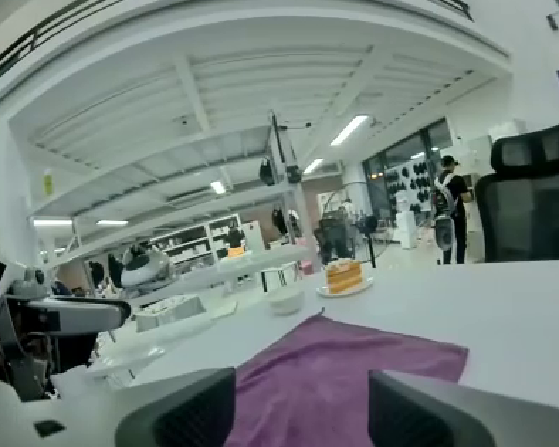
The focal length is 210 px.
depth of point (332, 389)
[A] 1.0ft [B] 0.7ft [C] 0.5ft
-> B
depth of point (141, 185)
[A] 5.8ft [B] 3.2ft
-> A
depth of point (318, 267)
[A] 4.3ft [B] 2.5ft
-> A
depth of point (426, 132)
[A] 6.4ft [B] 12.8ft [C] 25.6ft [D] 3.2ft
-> B
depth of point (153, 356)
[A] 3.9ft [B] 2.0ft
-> A
